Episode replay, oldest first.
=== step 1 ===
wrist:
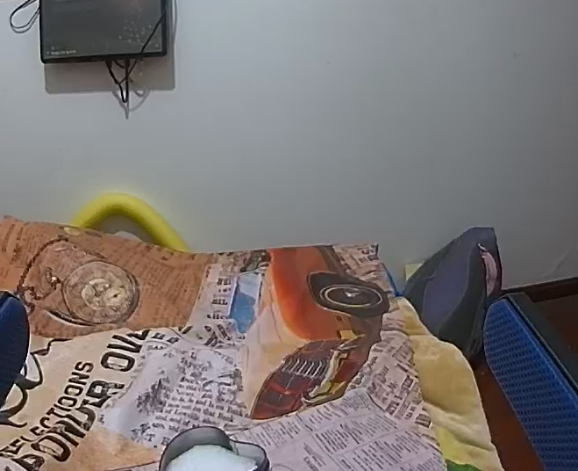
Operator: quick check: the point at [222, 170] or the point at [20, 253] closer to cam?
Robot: Should be the point at [20, 253].
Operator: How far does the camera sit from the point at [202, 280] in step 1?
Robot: Maybe 1.03 m.
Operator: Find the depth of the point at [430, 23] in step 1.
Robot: Somewhere near 1.61 m.
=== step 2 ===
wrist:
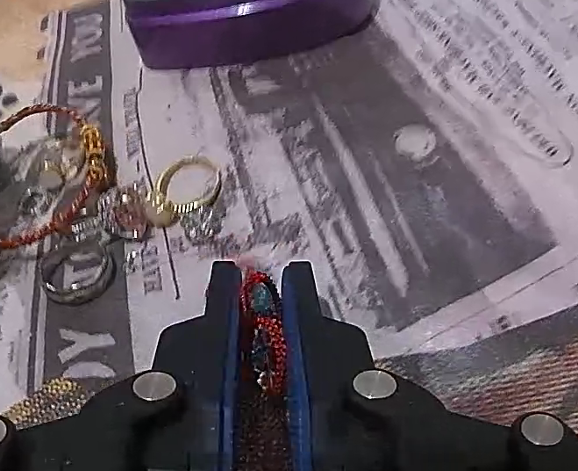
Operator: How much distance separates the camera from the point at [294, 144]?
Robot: I'd estimate 0.17 m.
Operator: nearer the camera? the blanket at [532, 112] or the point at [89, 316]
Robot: The point at [89, 316] is closer to the camera.
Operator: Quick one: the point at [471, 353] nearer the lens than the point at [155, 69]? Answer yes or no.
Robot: yes
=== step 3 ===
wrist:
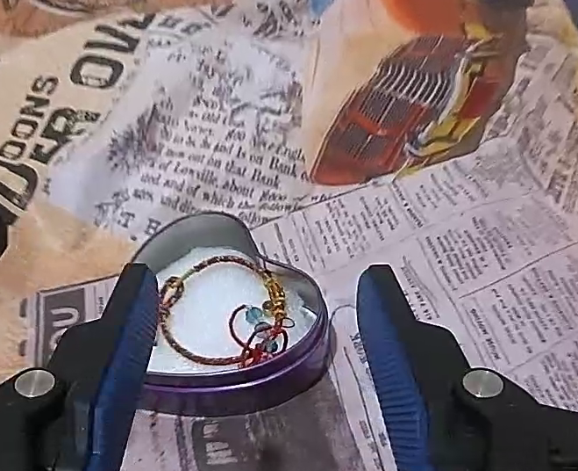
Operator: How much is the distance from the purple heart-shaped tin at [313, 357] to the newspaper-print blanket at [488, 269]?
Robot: Just about 0.11 m.
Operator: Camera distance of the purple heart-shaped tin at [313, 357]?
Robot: It's about 0.23 m away.
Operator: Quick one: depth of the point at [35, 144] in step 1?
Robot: I'd say 1.58 m.
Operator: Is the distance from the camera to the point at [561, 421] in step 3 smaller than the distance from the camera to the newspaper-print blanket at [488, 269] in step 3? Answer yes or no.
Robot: yes
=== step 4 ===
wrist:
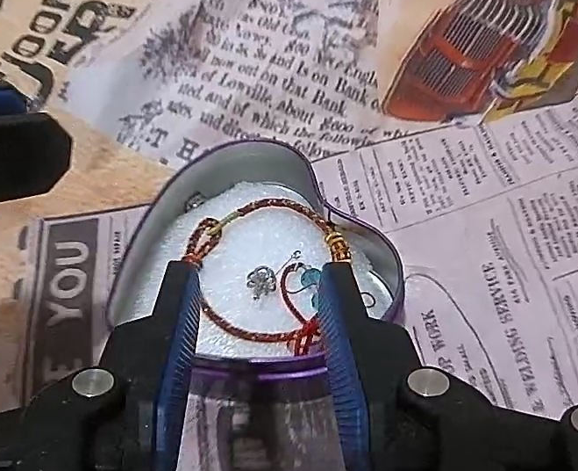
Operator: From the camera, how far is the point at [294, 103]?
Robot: Roughly 0.26 m from the viewpoint.
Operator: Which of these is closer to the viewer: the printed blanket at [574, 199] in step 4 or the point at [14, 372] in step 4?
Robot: The point at [14, 372] in step 4 sits closer.
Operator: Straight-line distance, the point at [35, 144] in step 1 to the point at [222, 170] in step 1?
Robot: Around 0.61 m, point to point.
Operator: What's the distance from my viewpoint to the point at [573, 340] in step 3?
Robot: Approximately 0.24 m.
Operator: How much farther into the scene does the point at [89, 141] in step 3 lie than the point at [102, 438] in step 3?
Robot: 0.25 m.
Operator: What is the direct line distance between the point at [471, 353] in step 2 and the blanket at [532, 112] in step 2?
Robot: Approximately 0.09 m.
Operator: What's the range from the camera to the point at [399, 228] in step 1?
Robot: 1.82 m, roughly.
